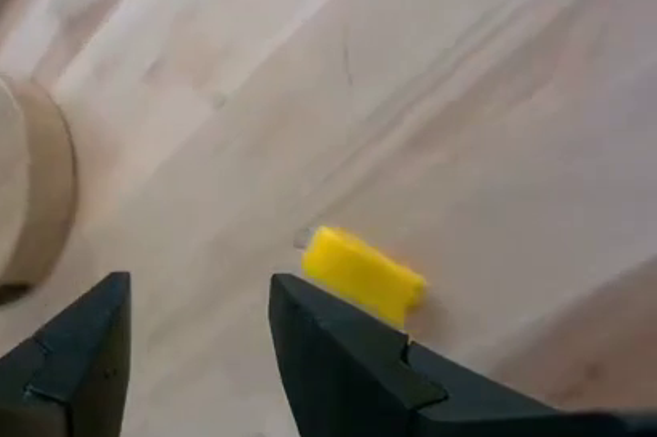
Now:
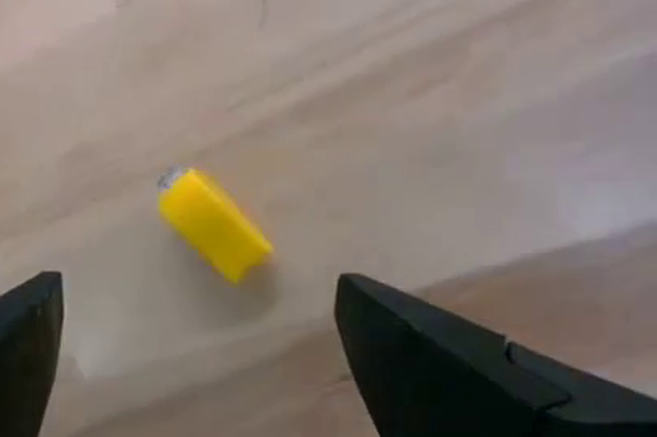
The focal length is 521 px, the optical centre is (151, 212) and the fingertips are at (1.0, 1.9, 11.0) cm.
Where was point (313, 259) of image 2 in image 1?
[468, 286]
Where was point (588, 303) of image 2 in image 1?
out of view
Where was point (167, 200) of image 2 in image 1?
[309, 260]
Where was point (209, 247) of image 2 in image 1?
[360, 294]
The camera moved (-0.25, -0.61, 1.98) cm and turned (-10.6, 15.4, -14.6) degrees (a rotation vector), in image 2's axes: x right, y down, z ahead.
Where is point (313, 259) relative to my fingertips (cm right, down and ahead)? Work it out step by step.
Match in image 1: (468, 286)
Lens distortion: small, but the point shifts too little to triangulate reliably
Depth ≈ 17.6 cm
Right of the camera = (x - centre x) * depth / focal length = (313 - 151) * 17.6 / 521 = 5.5 cm
Down from the camera = (y - centre y) * depth / focal length = (259 - 212) * 17.6 / 521 = 1.6 cm
From the fingertips = (right, down, depth) - fingertips = (5.5, 1.6, 17.6) - (1.0, 1.9, 11.0) = (4.5, -0.3, 6.6) cm
Between the fingers? no
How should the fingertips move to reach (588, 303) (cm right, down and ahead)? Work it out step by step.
Match in image 1: out of view, so can't triangulate
Depth ≈ 14.9 cm
Right of the camera ≈ 12.7 cm
Down from the camera ≈ 2.6 cm
From the fingertips = (right, down, depth) - fingertips = (12.7, 2.6, 14.9) - (1.0, 1.9, 11.0) = (11.7, 0.7, 3.9) cm
Between the fingers? no
